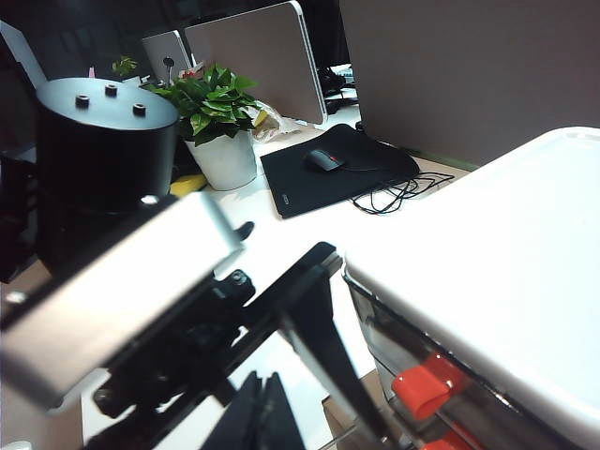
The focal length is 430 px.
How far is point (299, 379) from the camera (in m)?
0.463
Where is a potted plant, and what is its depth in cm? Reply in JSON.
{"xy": [211, 102], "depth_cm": 87.6}
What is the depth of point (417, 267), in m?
0.173
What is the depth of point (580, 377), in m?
0.115
